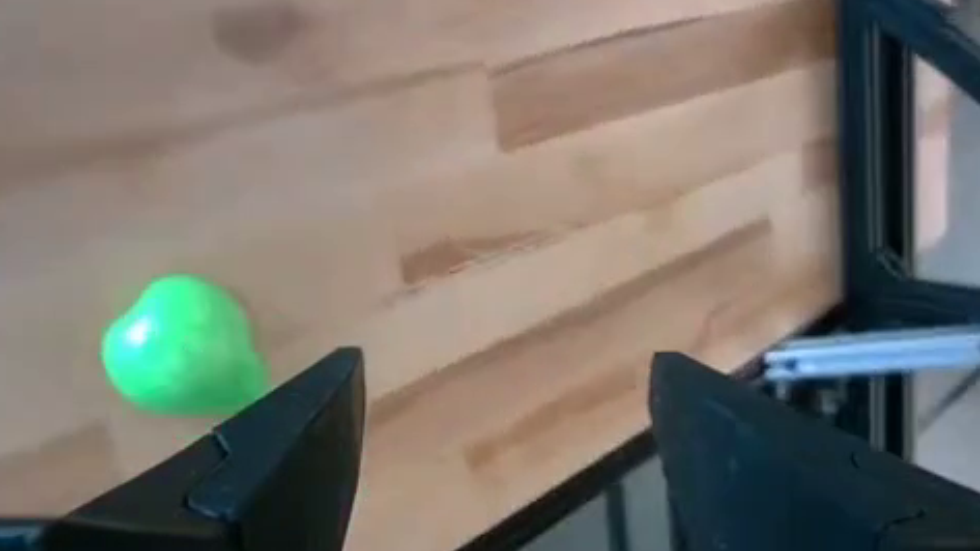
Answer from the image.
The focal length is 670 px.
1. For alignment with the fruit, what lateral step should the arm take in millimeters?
98 left
